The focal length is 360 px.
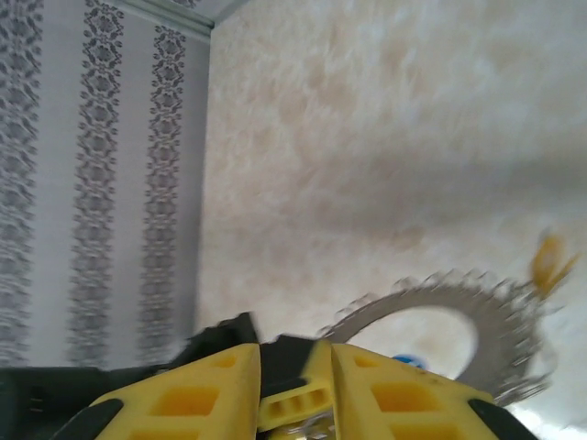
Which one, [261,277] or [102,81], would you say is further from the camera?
[102,81]

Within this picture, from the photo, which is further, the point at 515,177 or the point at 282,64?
the point at 282,64

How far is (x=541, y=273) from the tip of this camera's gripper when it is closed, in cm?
29.3

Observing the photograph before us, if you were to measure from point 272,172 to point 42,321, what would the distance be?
20.15 inches

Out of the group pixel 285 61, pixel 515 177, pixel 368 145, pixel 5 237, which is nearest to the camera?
pixel 515 177

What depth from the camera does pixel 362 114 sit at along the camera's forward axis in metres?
0.454

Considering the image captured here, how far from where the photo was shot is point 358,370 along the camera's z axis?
74mm

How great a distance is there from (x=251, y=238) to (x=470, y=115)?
1.319 feet

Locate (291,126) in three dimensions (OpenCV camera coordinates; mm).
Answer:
(-4, -153, 565)

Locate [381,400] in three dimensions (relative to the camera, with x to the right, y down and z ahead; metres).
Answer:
(0.018, 0.035, 0.072)

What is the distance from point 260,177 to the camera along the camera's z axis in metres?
0.625

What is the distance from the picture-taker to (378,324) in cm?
42.6

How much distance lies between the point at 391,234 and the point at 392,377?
35.8 cm

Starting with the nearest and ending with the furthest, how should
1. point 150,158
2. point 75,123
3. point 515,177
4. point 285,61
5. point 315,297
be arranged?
1. point 515,177
2. point 315,297
3. point 285,61
4. point 75,123
5. point 150,158

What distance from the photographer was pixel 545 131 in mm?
301

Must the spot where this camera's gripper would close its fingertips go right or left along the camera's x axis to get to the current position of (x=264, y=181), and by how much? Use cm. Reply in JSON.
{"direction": "left", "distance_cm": 5.0}

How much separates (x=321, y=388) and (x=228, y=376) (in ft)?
0.440

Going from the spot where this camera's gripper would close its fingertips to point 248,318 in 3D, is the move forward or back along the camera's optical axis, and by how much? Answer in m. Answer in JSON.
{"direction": "forward", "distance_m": 0.151}

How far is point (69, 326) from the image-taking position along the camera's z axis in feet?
2.266

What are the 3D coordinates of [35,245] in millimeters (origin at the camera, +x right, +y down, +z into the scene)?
(-472, 39, 653)

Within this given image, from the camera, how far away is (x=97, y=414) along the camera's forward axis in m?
0.060

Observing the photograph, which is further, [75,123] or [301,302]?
[75,123]

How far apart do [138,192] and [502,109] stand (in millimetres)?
684

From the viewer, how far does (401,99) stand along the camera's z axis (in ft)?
1.352

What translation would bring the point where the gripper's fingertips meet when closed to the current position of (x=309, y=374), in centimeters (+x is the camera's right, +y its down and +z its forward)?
(0.8, 4.4, 9.7)

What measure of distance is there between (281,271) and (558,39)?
1.408 feet

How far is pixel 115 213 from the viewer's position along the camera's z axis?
0.738 meters
